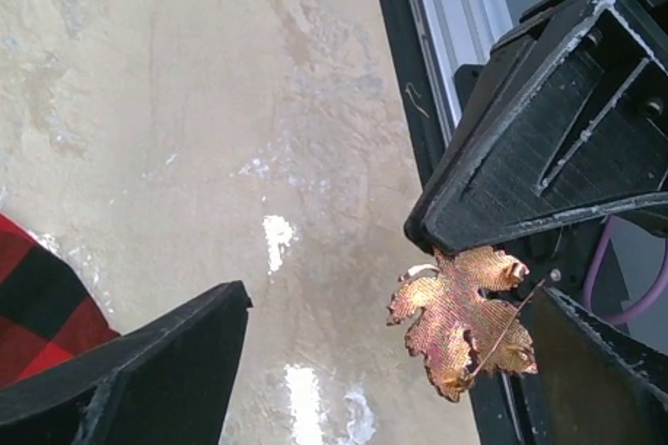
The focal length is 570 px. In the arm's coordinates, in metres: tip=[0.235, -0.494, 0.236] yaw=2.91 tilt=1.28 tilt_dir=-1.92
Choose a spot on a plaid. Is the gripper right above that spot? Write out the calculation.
Plaid: at (18, 311)
Spot straight below the gripper: (386, 296)
Offset right in the image ≈ -0.127 m
Offset up in the image ≈ 0.027 m (measured in the arm's xy plane; from this camera angle, the point appears below the landing spot)
Image right, in the arm's axes = (cos(yaw), sin(yaw)) = (cos(2.91), sin(2.91)) = (-0.973, 0.230)
Image up, in the arm's axes = (-sin(yaw), cos(yaw)) = (-0.230, -0.973)
Move = offset right × image right + offset up × image up = -0.127 × (-0.973, 0.230) + 0.027 × (-0.230, -0.973) = (0.117, -0.055) m
Target = tip + move = (0.235, -0.494) + (0.117, -0.055) = (0.352, -0.549) m
Distance to move = √(0.117² + (-0.055)²) = 0.129 m
Lined up (within 0.02 m)? 0.129 ≥ 0.02, so no
